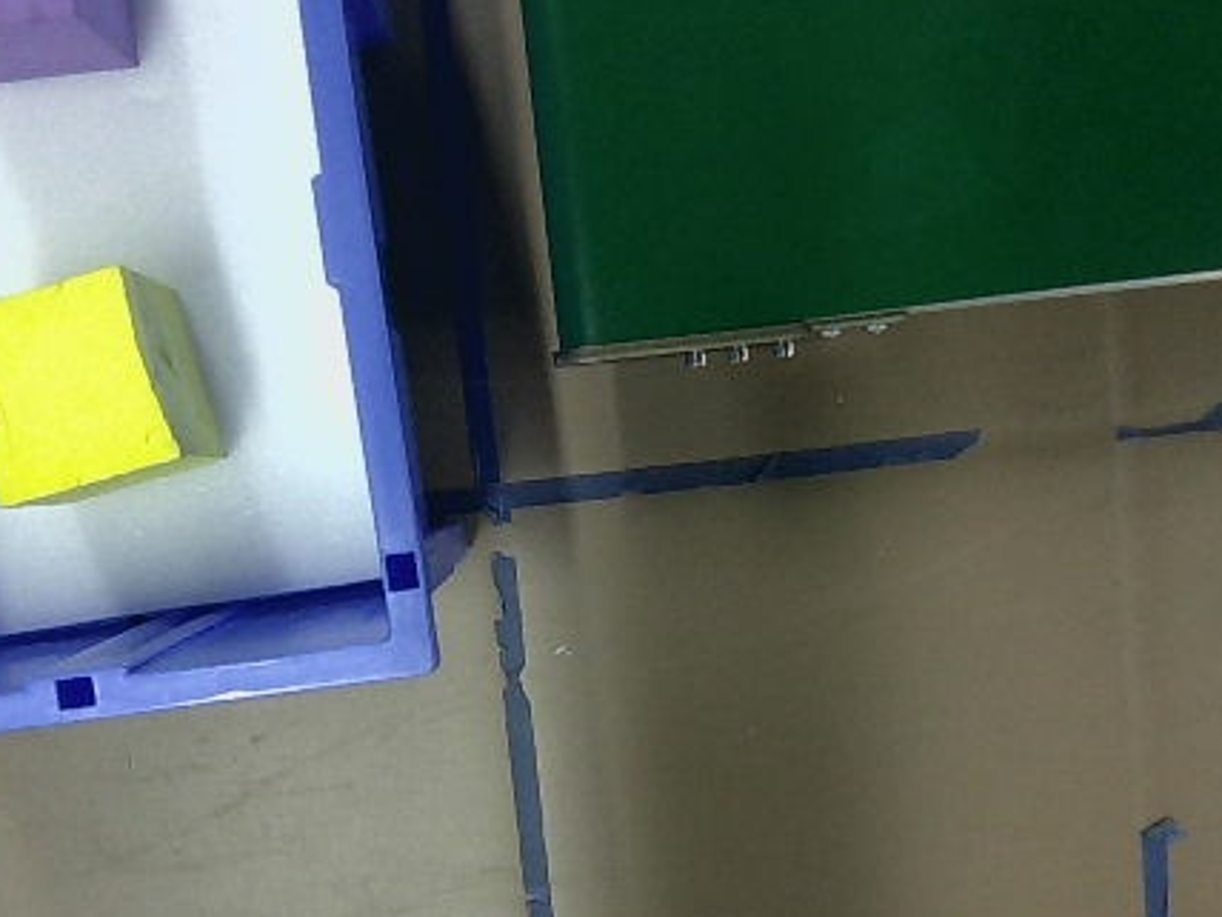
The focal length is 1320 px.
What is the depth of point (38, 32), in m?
0.408
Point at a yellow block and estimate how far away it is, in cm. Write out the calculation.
Position in the image: (78, 369)
Edges: (55, 285), (111, 480)
Size in the image = √((111 − 55)² + (480 − 285)²) = 203 px
Actual size ≈ 6.1 cm
Distance from the camera = focal length × actual size ÷ size in the image = 1320 × 6.1 ÷ 203 = 39.7 cm
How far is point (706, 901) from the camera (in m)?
0.509
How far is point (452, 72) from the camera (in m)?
0.483
